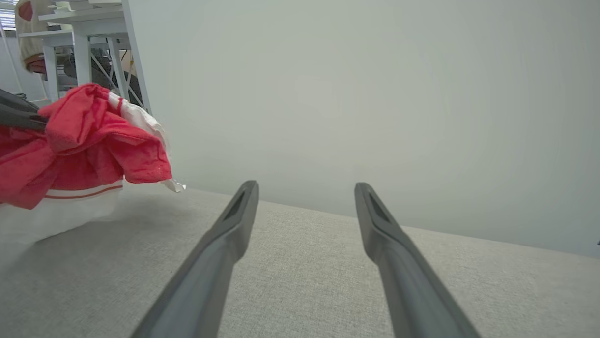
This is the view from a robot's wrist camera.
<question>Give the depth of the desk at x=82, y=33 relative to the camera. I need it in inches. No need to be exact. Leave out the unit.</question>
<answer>35</answer>
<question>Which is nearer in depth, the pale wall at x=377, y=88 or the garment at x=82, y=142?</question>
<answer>garment</answer>
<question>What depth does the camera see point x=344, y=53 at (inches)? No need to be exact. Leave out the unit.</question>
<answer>19</answer>
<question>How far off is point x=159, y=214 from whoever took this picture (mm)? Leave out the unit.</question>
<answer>375</answer>
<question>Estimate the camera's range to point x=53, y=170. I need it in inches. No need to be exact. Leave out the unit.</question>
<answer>10</answer>
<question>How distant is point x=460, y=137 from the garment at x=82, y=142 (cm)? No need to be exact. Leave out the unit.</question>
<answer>58</answer>
